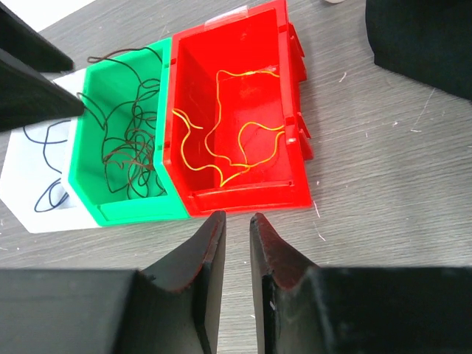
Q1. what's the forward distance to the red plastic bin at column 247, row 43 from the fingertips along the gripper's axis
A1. 234 millimeters.

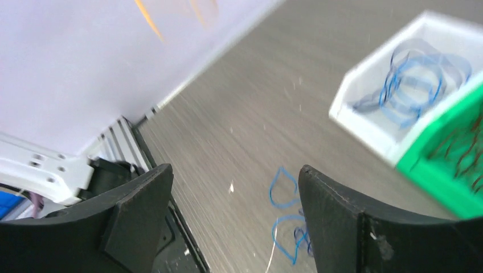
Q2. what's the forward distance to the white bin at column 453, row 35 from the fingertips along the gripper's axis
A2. 223 millimeters.

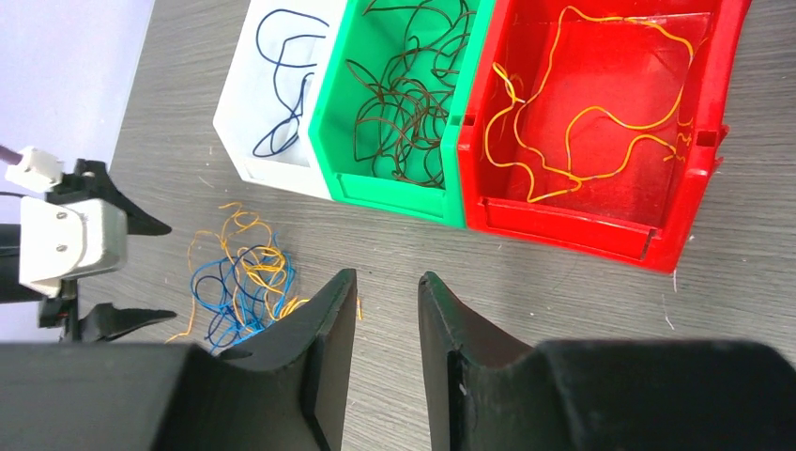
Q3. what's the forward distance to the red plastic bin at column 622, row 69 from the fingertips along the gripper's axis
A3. 173 millimeters.

